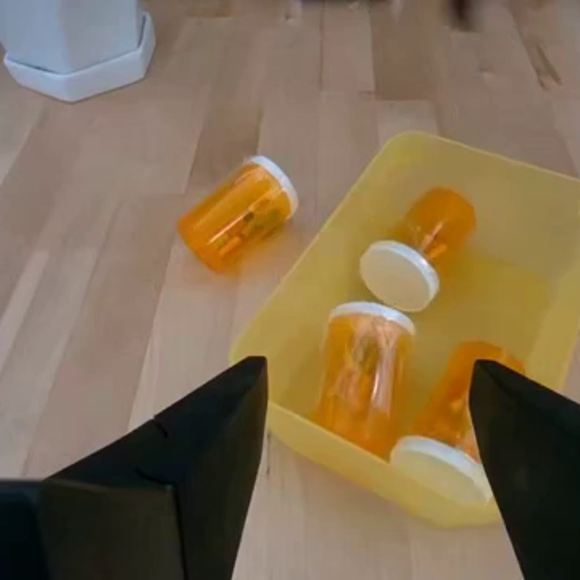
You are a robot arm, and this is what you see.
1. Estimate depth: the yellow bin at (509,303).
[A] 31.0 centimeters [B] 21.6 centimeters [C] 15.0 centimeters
A
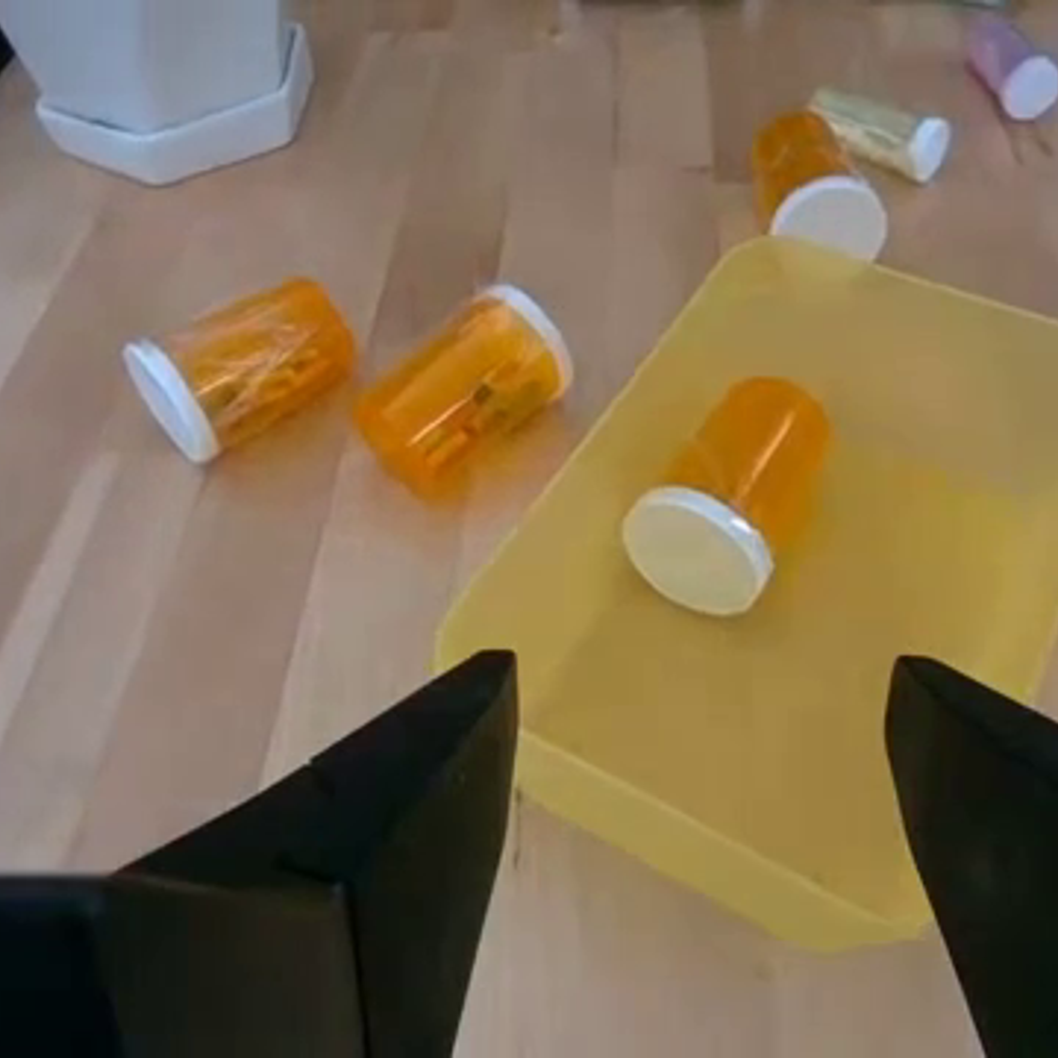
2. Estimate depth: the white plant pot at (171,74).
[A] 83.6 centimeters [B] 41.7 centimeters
B
